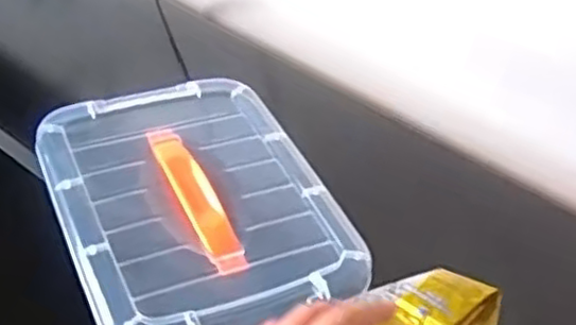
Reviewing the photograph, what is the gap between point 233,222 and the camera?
567 millimetres

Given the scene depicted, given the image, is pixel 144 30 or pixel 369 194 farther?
pixel 144 30

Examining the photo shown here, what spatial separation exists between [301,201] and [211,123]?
0.401 feet

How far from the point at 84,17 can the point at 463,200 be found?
67.4cm

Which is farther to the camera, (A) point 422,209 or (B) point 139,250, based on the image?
(A) point 422,209

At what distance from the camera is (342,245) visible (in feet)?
1.813

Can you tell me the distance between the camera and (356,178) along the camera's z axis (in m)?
0.827

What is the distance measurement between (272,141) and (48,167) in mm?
188

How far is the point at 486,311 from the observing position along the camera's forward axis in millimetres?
512

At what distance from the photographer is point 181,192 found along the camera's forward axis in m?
0.579

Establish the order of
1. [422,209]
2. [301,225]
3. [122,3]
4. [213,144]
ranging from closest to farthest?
[301,225] < [213,144] < [422,209] < [122,3]

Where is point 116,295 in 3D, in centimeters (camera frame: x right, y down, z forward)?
(-11.7, 9.1, 49.8)

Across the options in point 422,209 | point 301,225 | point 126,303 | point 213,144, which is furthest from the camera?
point 422,209

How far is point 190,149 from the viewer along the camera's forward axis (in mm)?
624

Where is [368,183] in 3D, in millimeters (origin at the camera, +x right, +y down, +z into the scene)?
(90, 23, 828)

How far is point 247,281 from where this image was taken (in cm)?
52.4

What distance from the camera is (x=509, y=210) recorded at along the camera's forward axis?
2.558 feet

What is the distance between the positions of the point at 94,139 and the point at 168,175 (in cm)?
8.0

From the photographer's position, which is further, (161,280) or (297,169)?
(297,169)

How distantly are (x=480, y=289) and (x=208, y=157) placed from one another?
0.244 m

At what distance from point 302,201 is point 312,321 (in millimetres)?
181

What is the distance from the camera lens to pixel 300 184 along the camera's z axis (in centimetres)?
60.4

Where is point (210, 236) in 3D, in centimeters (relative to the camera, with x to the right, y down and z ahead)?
(-5.8, 5.5, 54.8)
